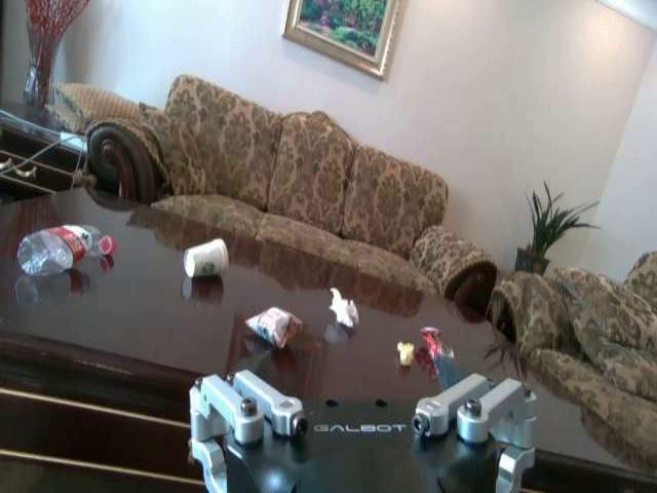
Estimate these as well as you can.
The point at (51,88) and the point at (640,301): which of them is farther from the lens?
It's the point at (51,88).

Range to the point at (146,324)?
I'd say 2.1 feet.

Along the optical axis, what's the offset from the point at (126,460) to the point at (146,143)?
3.5 feet behind.

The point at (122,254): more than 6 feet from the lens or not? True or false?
false

